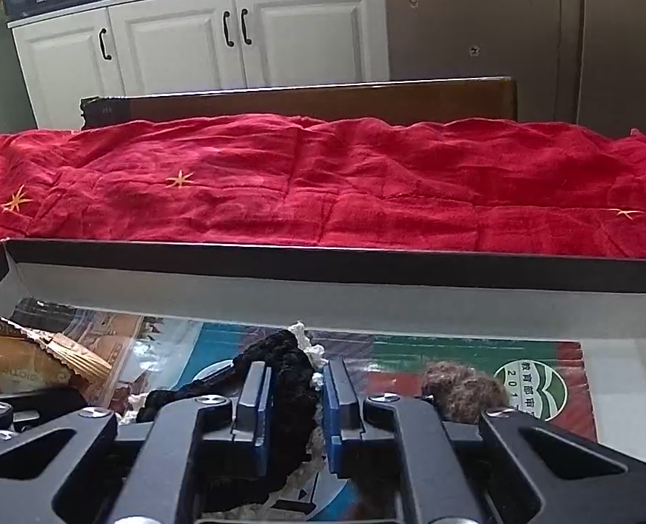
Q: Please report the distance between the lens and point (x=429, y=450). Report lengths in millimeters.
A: The depth is 78 millimeters.
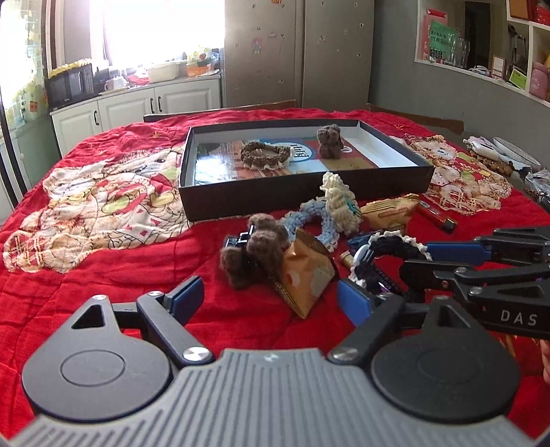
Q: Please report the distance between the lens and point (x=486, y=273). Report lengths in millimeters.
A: The depth is 98 millimeters.
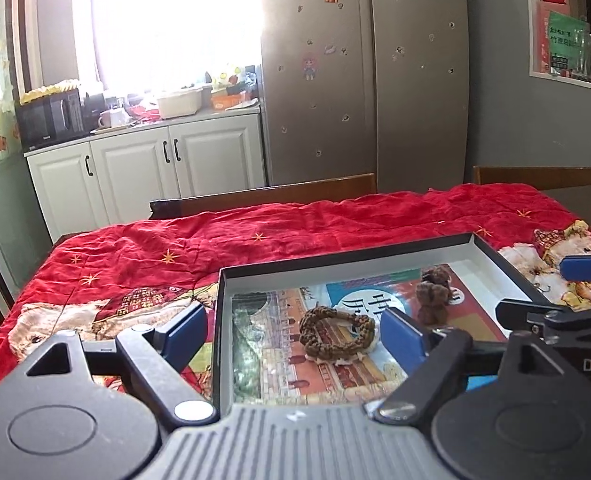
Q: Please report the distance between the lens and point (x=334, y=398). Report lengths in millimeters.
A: The depth is 264 millimeters.
